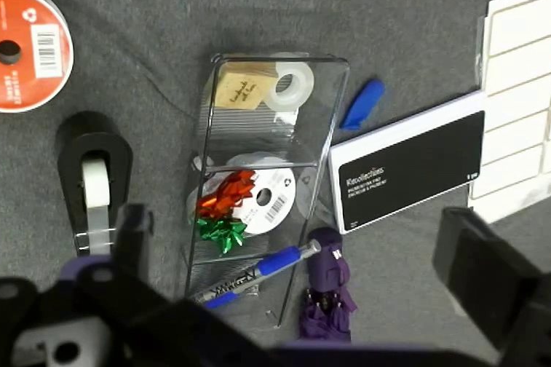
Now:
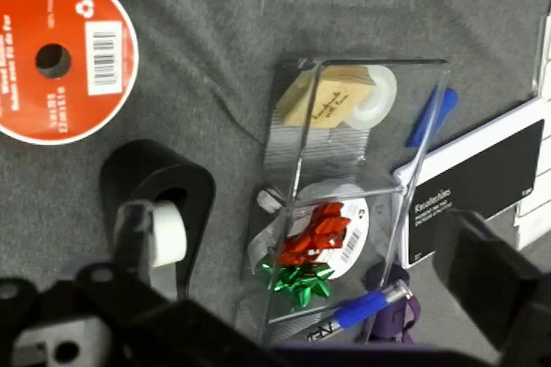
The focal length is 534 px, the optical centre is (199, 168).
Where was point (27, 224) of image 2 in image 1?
[2, 169]
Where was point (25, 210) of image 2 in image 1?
[0, 158]
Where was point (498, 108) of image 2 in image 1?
[437, 98]
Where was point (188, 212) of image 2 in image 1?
[113, 169]
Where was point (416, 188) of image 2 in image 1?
[343, 165]
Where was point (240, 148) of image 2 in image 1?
[176, 122]
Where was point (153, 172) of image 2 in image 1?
[79, 136]
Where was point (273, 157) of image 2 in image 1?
[206, 131]
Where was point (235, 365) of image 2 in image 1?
on the gripper
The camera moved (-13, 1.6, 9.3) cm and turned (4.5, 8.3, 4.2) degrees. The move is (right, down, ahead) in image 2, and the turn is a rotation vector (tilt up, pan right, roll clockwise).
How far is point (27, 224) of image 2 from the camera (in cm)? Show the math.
Same point in image 1: (2, 169)
Lens distortion: small
Without the rotation = (2, 169) rotated by (-4.5, -8.3, -4.2) degrees = (-90, 231)
Shift in x = -90 - 27 = -117 px
Pixels from centre = -90 - 199 = -289 px
Depth = (focal length * move right - pixels from centre * move ahead) / shift = (534 * (-13) - (-289) * 9.3) / (-117) = (-6942 - (-2687.7)) / (-117) = -4254.3 / (-117) = 36.4 cm
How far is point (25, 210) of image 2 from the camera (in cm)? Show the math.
Same point in image 1: (0, 158)
Lens distortion: small
Without the rotation = (0, 158) rotated by (-4.5, -8.3, -4.2) degrees = (-93, 219)
Shift in x = -93 - 25 = -118 px
Pixels from centre = -93 - 199 = -292 px
Depth = (focal length * move right - pixels from centre * move ahead) / shift = (534 * (-13) - (-292) * 9.3) / (-118) = (-6942 - (-2715.6)) / (-118) = -4226.4 / (-118) = 35.8 cm
